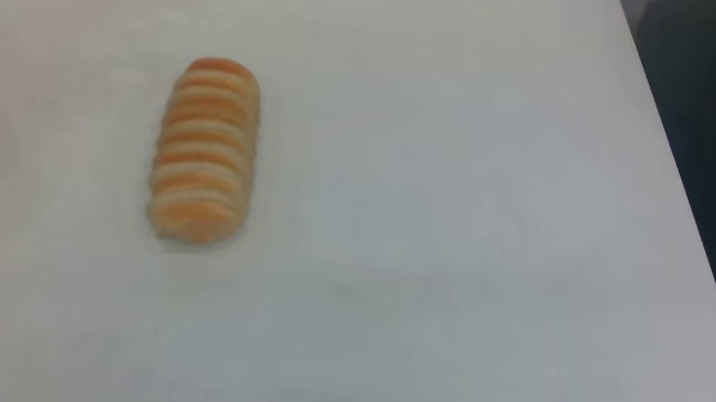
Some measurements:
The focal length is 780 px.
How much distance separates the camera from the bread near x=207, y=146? 50.1 cm
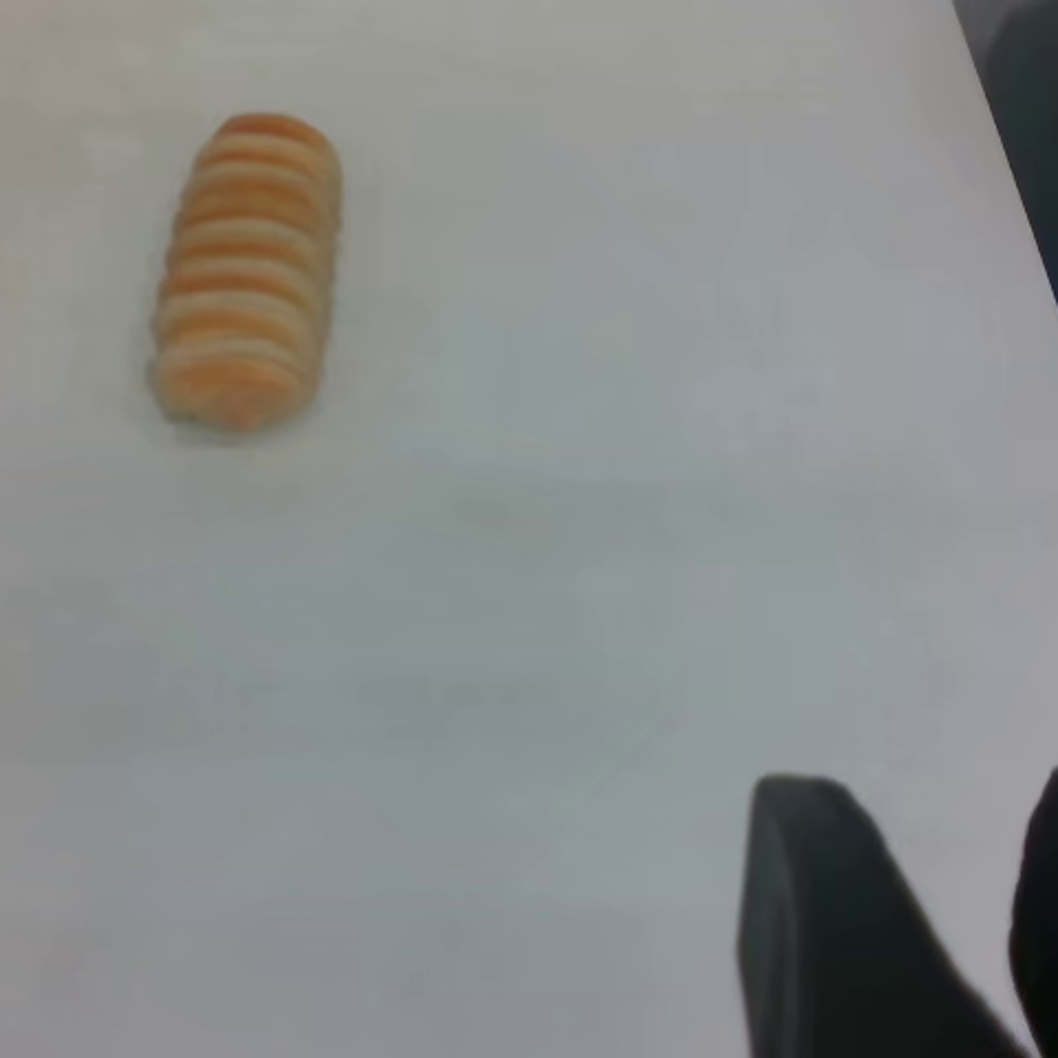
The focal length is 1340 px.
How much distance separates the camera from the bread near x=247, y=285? 49.7 cm
